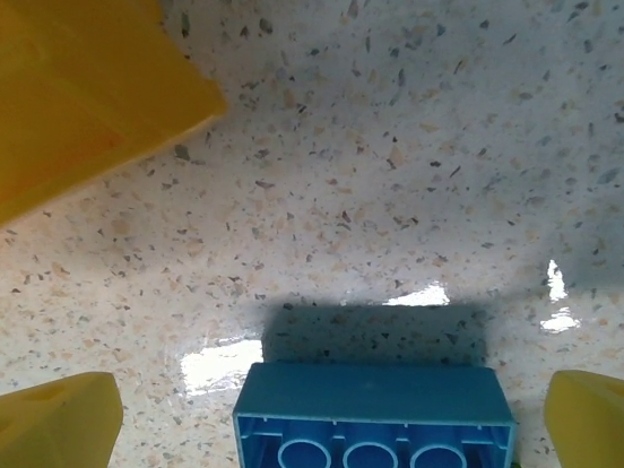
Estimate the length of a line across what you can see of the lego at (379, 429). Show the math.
Actual span ≈ 6.3 cm
Edges: (234, 429), (514, 429)
Span in pixels = 514 - 234 = 280 px
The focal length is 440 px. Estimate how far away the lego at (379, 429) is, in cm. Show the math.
Depth = focal length · actual span / span in pixels = 440 · 6.3 / 280 = 9.9 cm
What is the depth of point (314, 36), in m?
0.095
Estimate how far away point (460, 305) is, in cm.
11.4
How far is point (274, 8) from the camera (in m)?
0.094
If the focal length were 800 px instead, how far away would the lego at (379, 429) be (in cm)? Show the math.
Depth = focal length · actual span / span in pixels = 800 · 6.3 / 280 = 18.0 cm
